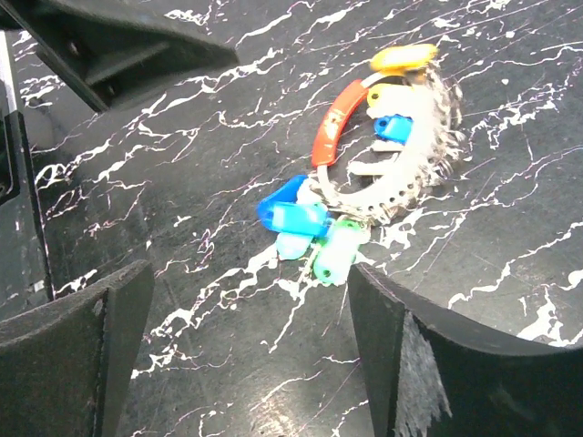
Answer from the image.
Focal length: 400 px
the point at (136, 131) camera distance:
38.6 centimeters
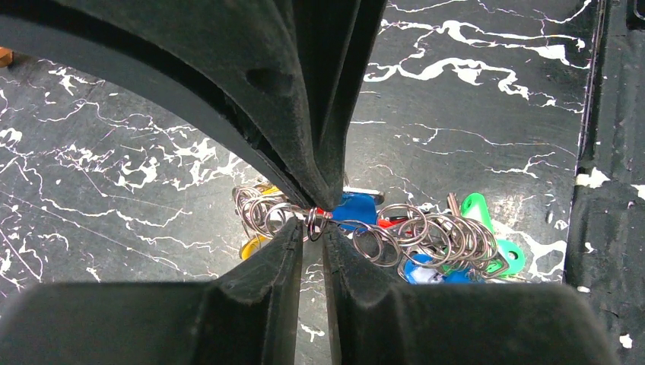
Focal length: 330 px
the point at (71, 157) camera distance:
31.9 centimeters
